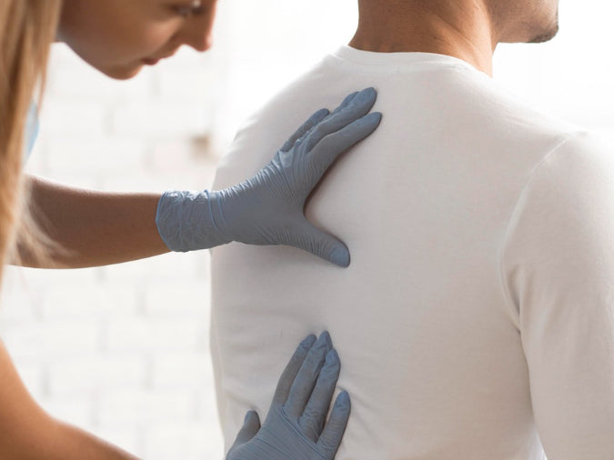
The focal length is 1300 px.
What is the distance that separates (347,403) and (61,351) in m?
1.78

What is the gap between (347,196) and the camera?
3.73 feet

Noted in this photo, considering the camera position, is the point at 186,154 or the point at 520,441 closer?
the point at 520,441

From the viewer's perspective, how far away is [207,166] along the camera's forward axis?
2.84 meters

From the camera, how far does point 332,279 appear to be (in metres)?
1.15

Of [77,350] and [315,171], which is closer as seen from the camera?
[315,171]

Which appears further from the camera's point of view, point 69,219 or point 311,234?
point 69,219

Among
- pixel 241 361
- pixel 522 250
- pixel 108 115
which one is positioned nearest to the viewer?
pixel 522 250

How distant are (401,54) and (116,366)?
1.80 m

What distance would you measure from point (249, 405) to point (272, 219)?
7.8 inches

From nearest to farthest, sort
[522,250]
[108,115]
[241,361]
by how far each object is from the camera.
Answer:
1. [522,250]
2. [241,361]
3. [108,115]

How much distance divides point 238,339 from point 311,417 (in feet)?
0.54

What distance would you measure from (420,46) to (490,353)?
32 cm

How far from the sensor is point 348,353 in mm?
1123

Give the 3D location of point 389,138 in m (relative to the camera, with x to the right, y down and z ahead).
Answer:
(0.07, -0.08, 1.12)

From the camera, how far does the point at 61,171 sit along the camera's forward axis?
9.00ft

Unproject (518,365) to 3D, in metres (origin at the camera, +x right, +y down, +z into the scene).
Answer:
(0.17, 0.11, 1.05)

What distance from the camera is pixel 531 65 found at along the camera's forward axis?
3.35 meters

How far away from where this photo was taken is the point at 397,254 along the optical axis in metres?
1.08

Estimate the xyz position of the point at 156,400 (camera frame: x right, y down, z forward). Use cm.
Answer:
(-33, 38, 288)

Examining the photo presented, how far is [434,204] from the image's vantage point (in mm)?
1064

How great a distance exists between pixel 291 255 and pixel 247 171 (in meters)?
0.13

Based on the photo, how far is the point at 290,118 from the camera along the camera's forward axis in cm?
126
